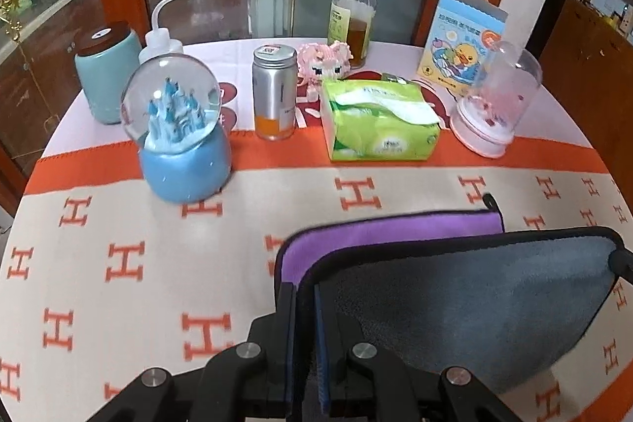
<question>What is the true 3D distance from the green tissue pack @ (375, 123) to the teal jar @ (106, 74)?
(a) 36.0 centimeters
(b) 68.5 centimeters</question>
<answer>a</answer>
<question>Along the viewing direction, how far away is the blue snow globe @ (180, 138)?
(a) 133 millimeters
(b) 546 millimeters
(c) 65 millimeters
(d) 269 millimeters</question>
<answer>d</answer>
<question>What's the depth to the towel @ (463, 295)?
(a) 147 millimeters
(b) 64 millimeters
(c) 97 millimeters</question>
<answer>a</answer>
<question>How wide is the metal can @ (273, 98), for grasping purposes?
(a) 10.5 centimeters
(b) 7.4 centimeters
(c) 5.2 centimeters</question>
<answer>c</answer>
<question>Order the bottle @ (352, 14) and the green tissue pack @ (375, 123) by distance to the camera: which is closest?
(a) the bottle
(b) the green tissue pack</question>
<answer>b</answer>
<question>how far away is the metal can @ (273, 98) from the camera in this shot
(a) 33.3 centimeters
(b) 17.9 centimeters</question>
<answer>a</answer>
